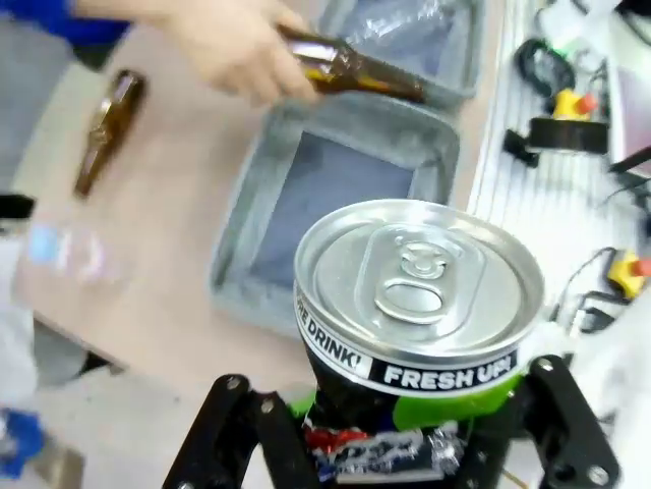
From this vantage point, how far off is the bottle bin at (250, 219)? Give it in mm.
440 mm
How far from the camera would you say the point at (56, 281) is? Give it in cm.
42.3 cm
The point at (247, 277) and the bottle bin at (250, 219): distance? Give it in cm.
7.0 cm
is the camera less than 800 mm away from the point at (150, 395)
nope
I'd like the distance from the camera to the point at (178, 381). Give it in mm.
419 mm
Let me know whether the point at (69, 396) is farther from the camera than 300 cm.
nope
